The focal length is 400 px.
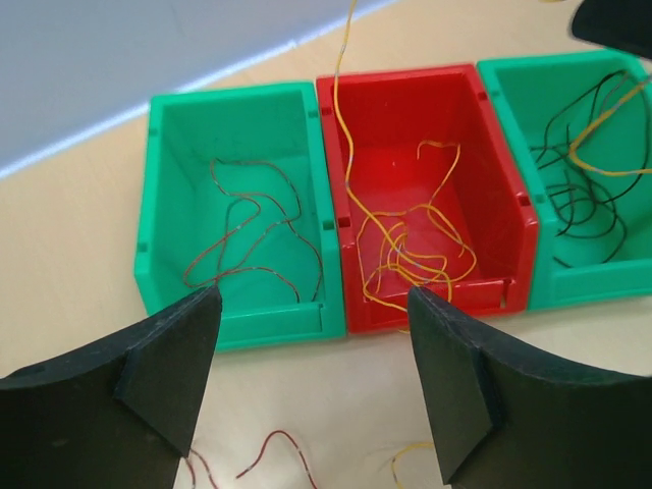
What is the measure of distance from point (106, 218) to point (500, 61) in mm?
339

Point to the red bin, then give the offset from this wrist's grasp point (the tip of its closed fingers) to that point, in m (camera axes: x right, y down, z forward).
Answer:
(396, 73), offset (0.056, -0.145, 0.141)

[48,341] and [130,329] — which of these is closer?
[130,329]

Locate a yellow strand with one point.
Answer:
(403,451)

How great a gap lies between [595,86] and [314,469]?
0.355 m

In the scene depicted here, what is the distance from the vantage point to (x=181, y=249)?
0.281m

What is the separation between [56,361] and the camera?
8.2cm

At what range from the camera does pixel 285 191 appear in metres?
0.341

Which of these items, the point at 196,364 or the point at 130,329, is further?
the point at 196,364

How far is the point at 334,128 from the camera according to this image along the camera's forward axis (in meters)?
0.269

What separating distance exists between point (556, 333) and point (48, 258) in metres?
0.400

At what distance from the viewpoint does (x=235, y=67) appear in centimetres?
41.1

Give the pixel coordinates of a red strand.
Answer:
(265, 444)

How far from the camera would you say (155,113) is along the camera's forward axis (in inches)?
10.99

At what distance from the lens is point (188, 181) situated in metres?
0.314

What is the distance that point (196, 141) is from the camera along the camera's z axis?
1.009 ft

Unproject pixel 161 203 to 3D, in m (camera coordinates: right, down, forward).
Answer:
(-0.109, -0.031, 0.259)

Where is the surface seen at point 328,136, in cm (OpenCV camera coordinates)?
(0.0, -7.7, 26.7)

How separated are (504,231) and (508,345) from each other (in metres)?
0.192

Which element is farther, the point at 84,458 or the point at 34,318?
the point at 34,318
